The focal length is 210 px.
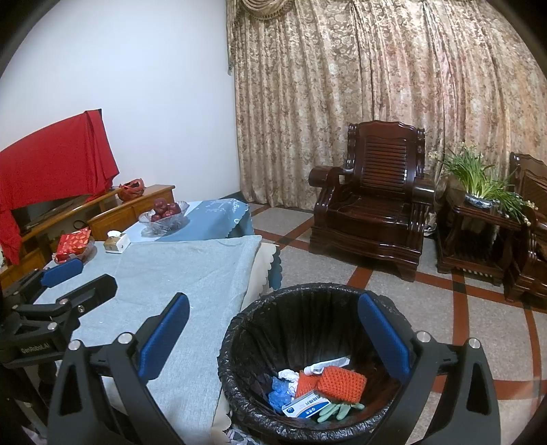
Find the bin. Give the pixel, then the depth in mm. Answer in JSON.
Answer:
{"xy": [239, 325], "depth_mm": 362}

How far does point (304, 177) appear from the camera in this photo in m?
2.293

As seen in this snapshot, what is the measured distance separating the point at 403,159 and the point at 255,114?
1783 mm

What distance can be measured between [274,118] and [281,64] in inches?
27.44

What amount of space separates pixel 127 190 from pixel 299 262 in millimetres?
1460

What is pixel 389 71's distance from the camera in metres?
1.231

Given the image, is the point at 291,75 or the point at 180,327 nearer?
the point at 180,327

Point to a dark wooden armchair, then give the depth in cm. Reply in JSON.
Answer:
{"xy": [372, 212], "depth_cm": 127.5}

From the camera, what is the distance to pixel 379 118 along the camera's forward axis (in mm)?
1488

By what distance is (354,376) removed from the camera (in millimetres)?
355

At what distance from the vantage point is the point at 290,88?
1.919 meters

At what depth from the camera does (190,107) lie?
192.0 cm

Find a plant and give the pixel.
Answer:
[478,181]

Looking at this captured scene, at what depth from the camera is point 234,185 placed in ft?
9.040

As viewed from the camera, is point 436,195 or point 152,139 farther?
point 152,139

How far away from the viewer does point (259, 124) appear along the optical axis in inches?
91.54

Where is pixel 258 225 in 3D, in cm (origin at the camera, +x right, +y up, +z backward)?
(-15.3, 8.3, -215.5)

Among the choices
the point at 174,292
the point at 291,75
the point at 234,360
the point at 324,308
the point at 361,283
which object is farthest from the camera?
the point at 291,75

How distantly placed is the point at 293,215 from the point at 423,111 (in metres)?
1.746

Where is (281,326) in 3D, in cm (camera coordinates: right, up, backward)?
(1.6, -20.7, -43.7)

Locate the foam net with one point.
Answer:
[342,380]
